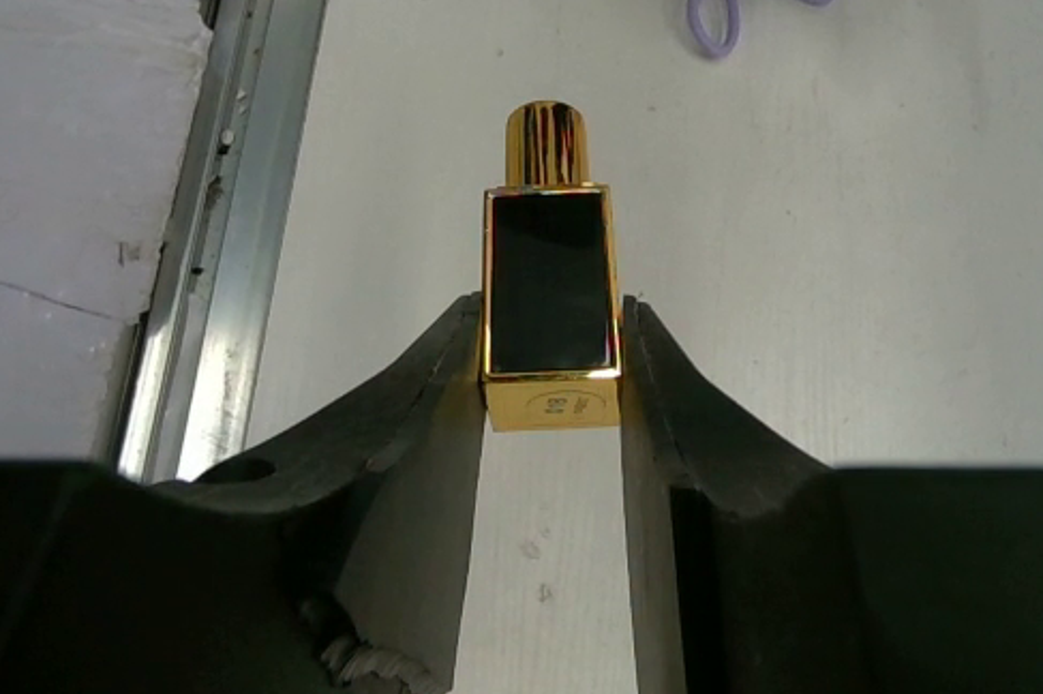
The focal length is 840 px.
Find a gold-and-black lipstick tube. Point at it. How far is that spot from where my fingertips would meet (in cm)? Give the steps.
Where the fingertips would meet: pixel (556, 322), depth ≈ 14.9 cm
Gold-and-black lipstick tube: pixel (551, 292), depth ≈ 13.8 cm
Ahead = object depth − fingertip depth = 13.8 − 14.9 = -1.1 cm
Right of the fingertips ≈ 0.0 cm
Down from the fingertips ≈ -0.6 cm
Distance = √(ahead² + right² + down²) = √((-1.1)² + 0.0² + (-0.6)²) = 1.3 cm
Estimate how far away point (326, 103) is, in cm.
31.6
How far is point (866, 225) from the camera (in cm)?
36.1
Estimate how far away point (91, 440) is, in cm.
26.5
